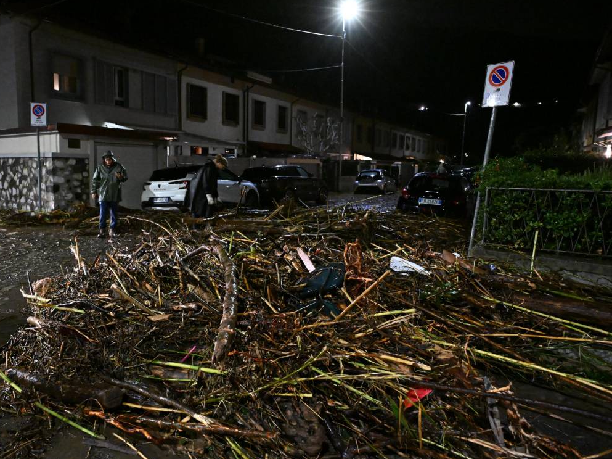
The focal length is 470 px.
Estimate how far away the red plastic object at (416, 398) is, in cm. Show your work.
Opposite edges: (404, 407), (431, 389)
Real size ≈ 22.5 cm
Size in the image = √((431 − 404)² + (407 − 389)²) = 32 px
Depth = focal length × real size ÷ size in the image = 470 × 22.5 ÷ 32 = 330.5 cm
